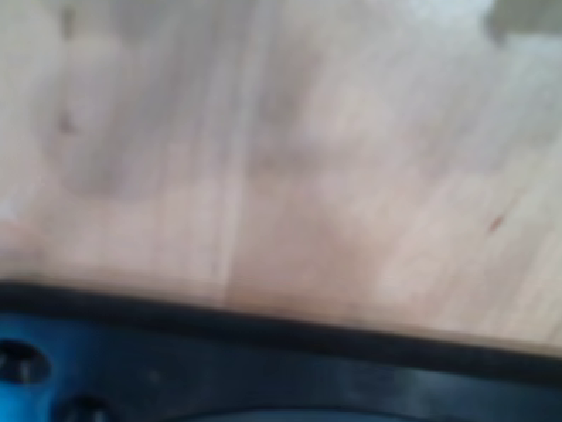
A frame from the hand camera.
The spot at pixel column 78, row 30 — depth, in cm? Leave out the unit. 10.3
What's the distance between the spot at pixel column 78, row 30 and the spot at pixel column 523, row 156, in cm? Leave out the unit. 5.8
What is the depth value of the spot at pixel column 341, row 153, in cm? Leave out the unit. 11.5
